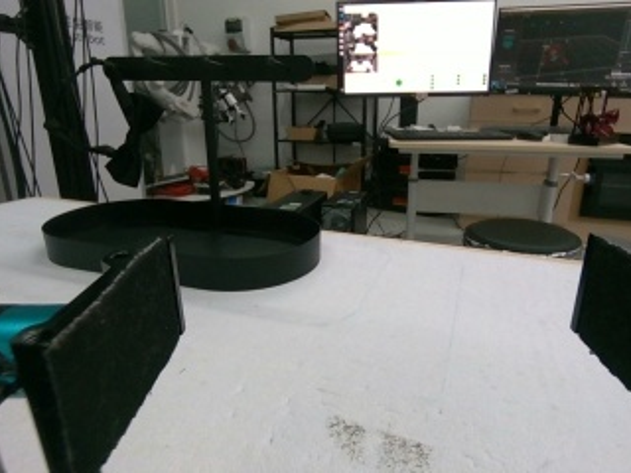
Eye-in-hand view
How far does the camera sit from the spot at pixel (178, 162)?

3.1 meters, roughly.

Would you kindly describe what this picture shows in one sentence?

Two dark gripper jaws reach over a white tabletop with a black stand on it, in a cluttered workspace with screens and shelving behind.

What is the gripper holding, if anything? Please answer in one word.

Nothing

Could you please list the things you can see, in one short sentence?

I can see a black stand with an oval tray, two monitors, a desk, a round stool, shelves and a cardboard box.

